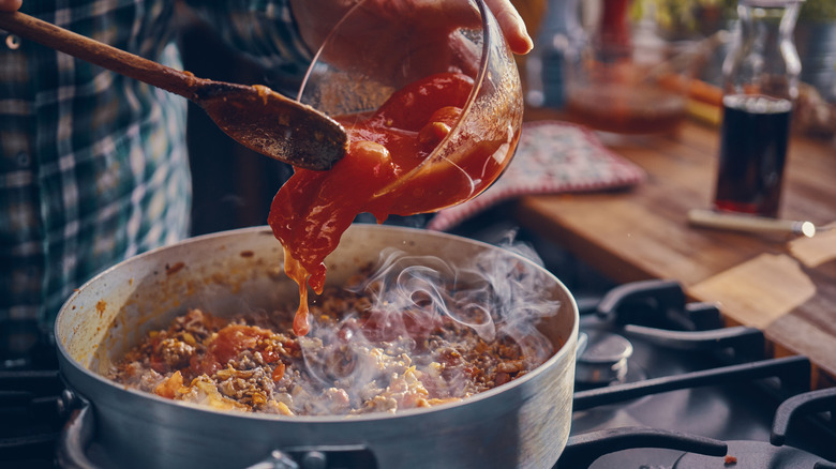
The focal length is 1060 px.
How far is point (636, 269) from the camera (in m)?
0.933
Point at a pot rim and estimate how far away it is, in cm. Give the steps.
Position in the image: (332, 421)
Edges: (58, 339), (572, 339)
Size in pixels = 572 - 58 = 514 px
True size ≈ 28.2 cm
Depth = focal length * true size / size in pixels = 1060 * 28.2 / 514 = 58.2 cm
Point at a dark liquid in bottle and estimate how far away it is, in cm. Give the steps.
Position in the image: (752, 154)
Edges: (745, 212), (759, 95)
Size in pixels = sqrt((759 - 745)^2 + (212 - 95)^2) = 118 px
True size ≈ 10.9 cm
Depth = focal length * true size / size in pixels = 1060 * 10.9 / 118 = 97.9 cm
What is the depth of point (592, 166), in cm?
113.4
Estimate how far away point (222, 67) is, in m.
1.454
